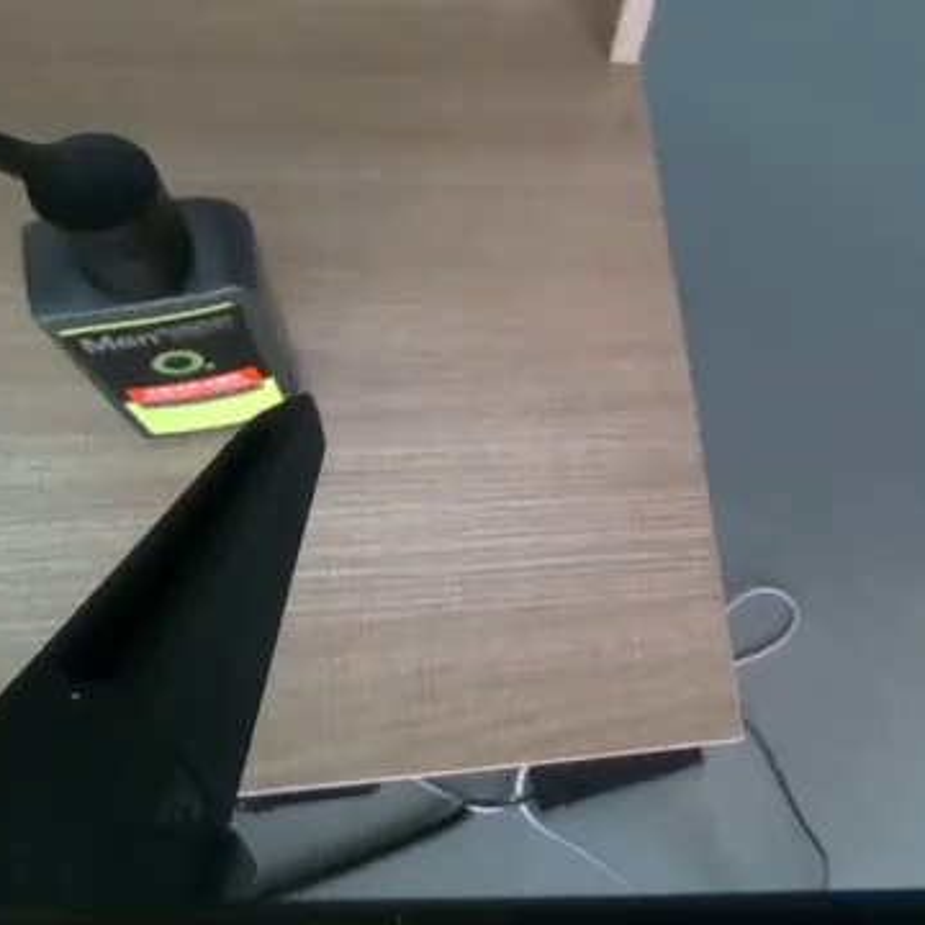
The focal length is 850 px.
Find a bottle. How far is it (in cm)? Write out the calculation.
Location: (155, 312)
Edge pixels: (32, 307), (251, 226)
Apparent size = sqrt((251 - 32)^2 + (307 - 226)^2) = 233 px
Actual size: about 6.5 cm
Distance = focal length * actual size / apparent size = 850 * 6.5 / 233 = 23.7 cm
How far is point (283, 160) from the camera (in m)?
0.352
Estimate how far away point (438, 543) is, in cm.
31.6
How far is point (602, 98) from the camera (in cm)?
39.4
